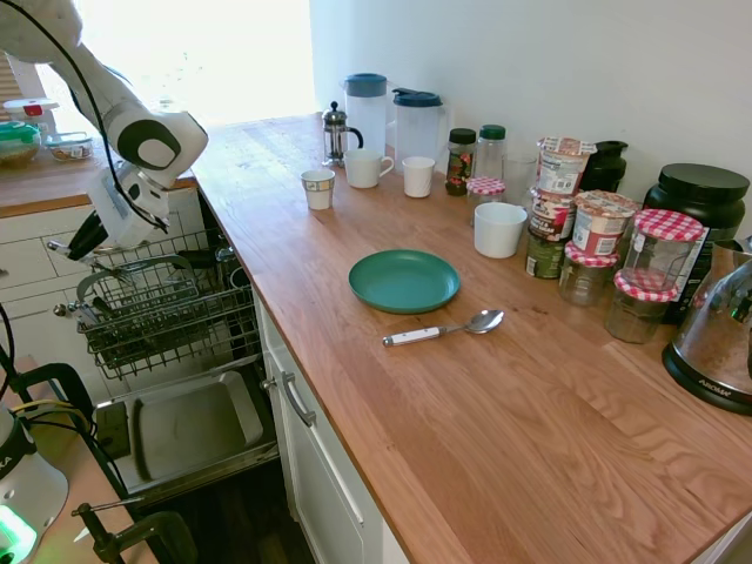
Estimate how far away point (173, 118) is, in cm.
78.7
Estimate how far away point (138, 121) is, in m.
0.723
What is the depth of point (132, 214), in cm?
79.2
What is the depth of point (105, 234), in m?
0.856
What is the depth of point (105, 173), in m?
0.887
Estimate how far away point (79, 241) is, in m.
0.855
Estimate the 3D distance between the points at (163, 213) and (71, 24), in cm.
33.7
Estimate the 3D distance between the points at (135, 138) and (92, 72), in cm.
12.7
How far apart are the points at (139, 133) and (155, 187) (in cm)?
12.9
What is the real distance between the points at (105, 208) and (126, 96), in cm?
21.5
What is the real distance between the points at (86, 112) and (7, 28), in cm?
25.0
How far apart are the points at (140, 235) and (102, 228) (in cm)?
8.6
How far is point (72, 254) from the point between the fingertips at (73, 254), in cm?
1.4
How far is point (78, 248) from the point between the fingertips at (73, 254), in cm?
2.8
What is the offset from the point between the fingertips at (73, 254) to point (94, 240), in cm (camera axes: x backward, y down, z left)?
1.4, -2.5, -4.9
